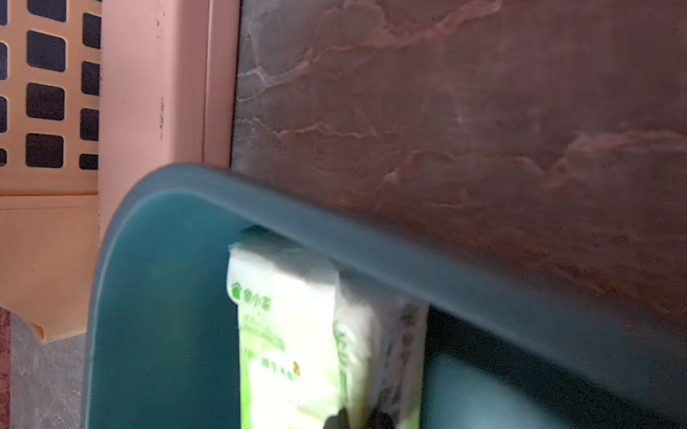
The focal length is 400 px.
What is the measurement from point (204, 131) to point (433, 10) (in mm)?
99

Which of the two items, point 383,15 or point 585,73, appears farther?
point 383,15

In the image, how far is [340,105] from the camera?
0.14 m

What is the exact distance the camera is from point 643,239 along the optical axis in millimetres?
85

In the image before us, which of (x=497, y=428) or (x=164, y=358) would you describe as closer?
(x=497, y=428)

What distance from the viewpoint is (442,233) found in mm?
115

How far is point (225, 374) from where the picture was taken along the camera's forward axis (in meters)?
0.14

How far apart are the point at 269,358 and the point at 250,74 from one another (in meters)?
0.11

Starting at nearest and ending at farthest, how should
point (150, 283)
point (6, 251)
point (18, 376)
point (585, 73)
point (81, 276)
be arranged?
point (585, 73) → point (150, 283) → point (6, 251) → point (81, 276) → point (18, 376)

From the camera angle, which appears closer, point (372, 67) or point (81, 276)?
point (372, 67)

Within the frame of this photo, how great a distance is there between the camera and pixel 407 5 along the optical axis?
11.9 cm

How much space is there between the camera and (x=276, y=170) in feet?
0.52

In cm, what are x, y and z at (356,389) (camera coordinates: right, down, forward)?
(0.3, 3.6, 8.7)

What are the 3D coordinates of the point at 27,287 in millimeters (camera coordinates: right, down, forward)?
(-145, 31, 188)

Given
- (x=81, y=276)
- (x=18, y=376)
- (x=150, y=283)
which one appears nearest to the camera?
(x=150, y=283)

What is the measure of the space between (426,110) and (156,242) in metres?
0.08

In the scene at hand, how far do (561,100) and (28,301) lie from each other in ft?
0.75

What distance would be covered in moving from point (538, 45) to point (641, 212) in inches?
1.72

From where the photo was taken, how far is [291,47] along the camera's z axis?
0.15 m

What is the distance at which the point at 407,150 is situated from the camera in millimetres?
121

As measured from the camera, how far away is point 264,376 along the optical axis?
0.367ft

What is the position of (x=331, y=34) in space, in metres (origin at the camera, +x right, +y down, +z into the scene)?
(-0.004, -0.059, 0.139)

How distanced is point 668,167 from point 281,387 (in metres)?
0.10
